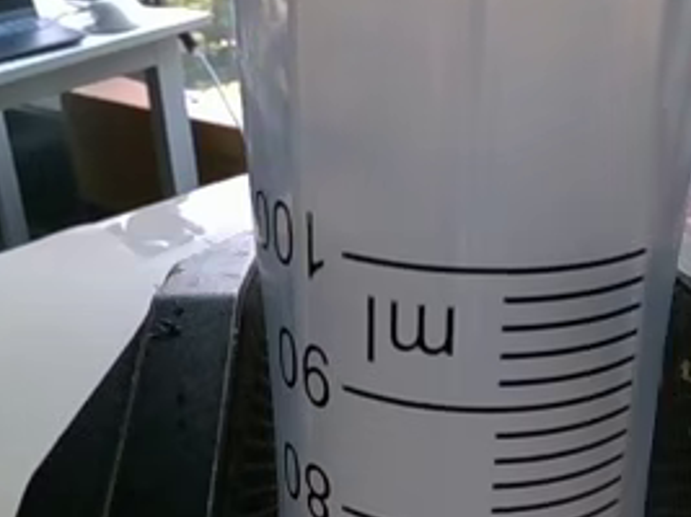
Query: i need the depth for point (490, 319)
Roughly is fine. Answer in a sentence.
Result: Its depth is about 7 cm.
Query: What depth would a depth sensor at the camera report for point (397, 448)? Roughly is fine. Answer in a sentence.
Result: I'd say 8 cm.
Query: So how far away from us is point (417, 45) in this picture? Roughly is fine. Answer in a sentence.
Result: It's roughly 7 cm from the lens.
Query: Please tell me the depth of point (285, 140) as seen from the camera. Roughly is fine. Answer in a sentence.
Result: I'd estimate 7 cm.
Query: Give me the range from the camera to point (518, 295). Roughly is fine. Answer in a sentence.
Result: It's roughly 7 cm from the lens.
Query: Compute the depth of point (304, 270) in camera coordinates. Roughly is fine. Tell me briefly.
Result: Around 7 cm.
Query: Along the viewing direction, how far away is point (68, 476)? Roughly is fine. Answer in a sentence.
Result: Its depth is about 7 cm.
